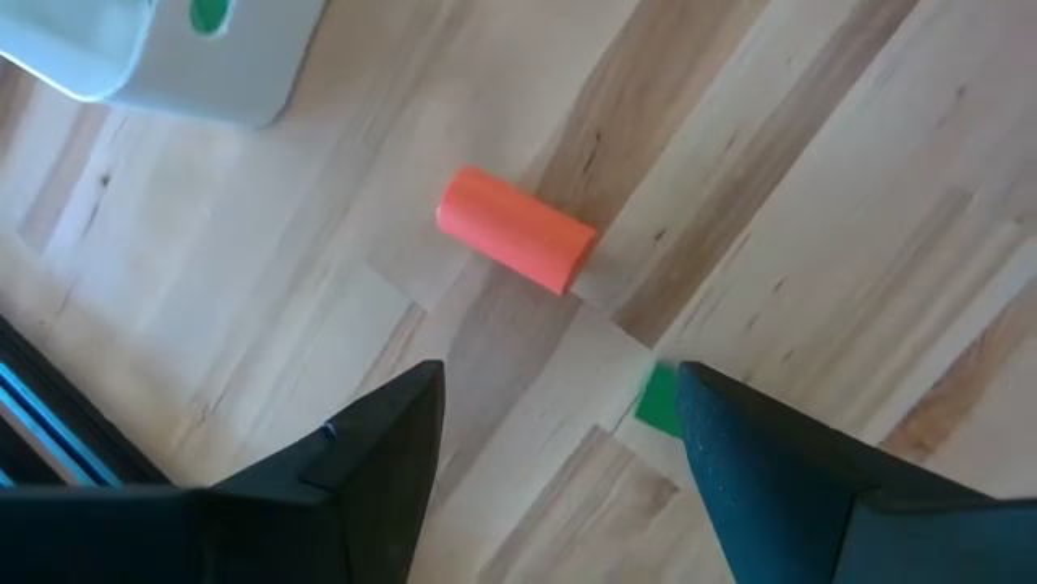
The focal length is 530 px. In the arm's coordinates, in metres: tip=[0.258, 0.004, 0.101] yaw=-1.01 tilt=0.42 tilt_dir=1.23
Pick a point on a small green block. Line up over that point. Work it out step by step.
Small green block: pixel (660, 399)
Going straight down, the gripper lands at: (621, 334)
Offset right in the image: about 0.016 m
Offset up in the image: about -0.023 m
Image right, in the arm's axes = (cos(yaw), sin(yaw)) = (cos(-1.01), sin(-1.01)) = (0.532, -0.847)
Image up, in the arm's axes = (-sin(yaw), cos(yaw)) = (0.847, 0.532)
Move = offset right * image right + offset up * image up = 0.016 * (0.532, -0.847) + (-0.023) * (0.847, 0.532) = (-0.011, -0.026) m
Goal = tip + move = (0.258, 0.004) + (-0.011, -0.026) = (0.247, -0.022) m
Length of the move = sqrt((-0.011)^2 + (-0.026)^2) = 0.028 m
Lined up before the move (within 0.02 m)? 0.028 >= 0.02, so no
